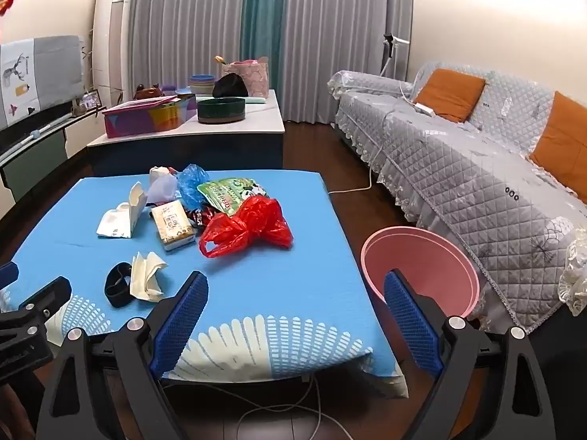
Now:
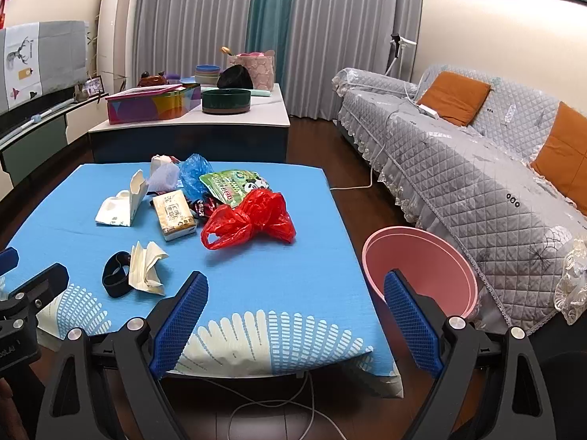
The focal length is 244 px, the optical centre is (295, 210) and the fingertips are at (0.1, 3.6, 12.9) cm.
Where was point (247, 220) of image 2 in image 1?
[244, 227]
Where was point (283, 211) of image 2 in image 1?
[279, 217]
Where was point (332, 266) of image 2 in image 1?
[329, 269]
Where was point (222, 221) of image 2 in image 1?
[219, 229]
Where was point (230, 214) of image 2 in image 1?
[227, 221]
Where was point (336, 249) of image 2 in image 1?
[333, 252]
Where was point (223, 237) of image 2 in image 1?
[221, 245]
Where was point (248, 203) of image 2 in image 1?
[244, 211]
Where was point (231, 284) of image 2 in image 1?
[230, 290]
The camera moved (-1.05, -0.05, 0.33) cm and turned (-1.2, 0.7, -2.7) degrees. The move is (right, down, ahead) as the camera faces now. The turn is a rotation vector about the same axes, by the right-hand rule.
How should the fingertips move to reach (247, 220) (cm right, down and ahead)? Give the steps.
In image 1: (244, 227)
Lens distortion: small
Without the rotation = (244, 227) rotated by (1.2, -0.7, 2.7) degrees = (240, 219)
Parallax in x = 240 - 247 = -7 px, too small to triangulate
Depth ≈ 34.2 cm
Right of the camera = (x - centre x) * depth / focal length = (247 - 295) * 34.2 / 244 = -6.7 cm
Down from the camera = (y - centre y) * depth / focal length = (220 - 210) * 34.2 / 244 = 1.4 cm
From the fingertips = (right, down, depth) - fingertips = (-6.7, 1.4, 34.2) - (0.1, 3.6, 12.9) = (-6.8, -2.2, 21.3) cm
Between the fingers? no
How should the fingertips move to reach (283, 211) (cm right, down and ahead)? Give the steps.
In image 1: (279, 217)
Lens distortion: small
Without the rotation = (279, 217) rotated by (1.2, -0.7, 2.7) degrees = (276, 211)
Parallax in x = 276 - 283 = -7 px, too small to triangulate
Depth ≈ 35.8 cm
Right of the camera = (x - centre x) * depth / focal length = (283 - 295) * 35.8 / 244 = -1.8 cm
Down from the camera = (y - centre y) * depth / focal length = (211 - 210) * 35.8 / 244 = 0.1 cm
From the fingertips = (right, down, depth) - fingertips = (-1.8, 0.1, 35.8) - (0.1, 3.6, 12.9) = (-1.9, -3.5, 22.9) cm
Between the fingers? no
